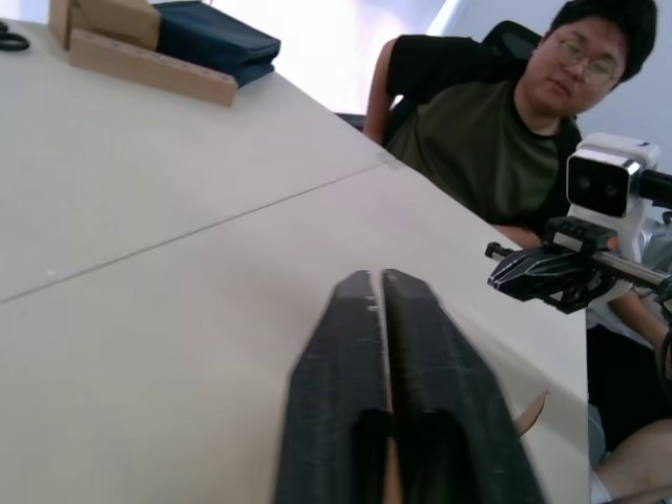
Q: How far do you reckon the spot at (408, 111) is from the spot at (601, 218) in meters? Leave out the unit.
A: 0.730
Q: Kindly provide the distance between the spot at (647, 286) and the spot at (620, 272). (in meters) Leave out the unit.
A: 0.016
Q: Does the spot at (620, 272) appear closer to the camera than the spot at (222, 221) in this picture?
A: yep
